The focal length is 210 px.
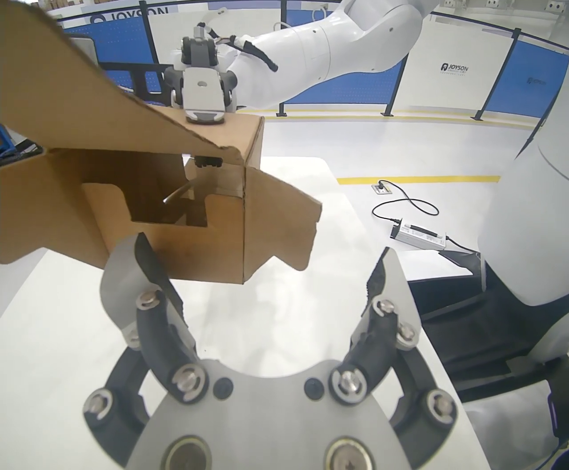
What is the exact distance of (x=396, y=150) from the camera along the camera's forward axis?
82.88 inches

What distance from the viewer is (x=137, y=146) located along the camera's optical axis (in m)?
0.068

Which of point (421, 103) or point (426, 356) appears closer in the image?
point (426, 356)

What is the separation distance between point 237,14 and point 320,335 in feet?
9.763

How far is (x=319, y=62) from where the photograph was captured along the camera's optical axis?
290mm

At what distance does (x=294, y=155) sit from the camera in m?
2.010

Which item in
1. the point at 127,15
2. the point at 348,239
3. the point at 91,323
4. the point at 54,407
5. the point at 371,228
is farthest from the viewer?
the point at 127,15

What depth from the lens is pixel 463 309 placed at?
56.7 centimetres

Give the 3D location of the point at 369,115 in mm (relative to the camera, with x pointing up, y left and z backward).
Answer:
(1709, -1364, -2888)

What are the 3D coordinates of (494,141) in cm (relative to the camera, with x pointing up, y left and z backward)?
(116.1, -266.2, -231.6)

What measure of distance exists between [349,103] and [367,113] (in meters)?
0.305

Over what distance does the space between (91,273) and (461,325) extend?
2.824 feet

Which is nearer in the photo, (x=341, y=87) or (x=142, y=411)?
(x=142, y=411)

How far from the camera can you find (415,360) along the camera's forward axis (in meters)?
0.070

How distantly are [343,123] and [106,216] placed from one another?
3.109 meters

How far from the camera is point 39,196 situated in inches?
2.93

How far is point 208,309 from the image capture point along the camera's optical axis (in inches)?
11.62

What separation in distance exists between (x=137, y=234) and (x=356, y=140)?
2.612 m

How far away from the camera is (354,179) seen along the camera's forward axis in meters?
1.701

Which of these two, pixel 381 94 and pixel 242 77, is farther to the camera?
pixel 381 94

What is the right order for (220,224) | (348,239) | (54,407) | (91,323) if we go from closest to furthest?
(220,224) → (54,407) → (91,323) → (348,239)

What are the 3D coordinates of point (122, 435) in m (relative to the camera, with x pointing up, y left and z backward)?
(-0.055, 0.042, -0.054)

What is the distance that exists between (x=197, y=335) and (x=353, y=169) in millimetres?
1890
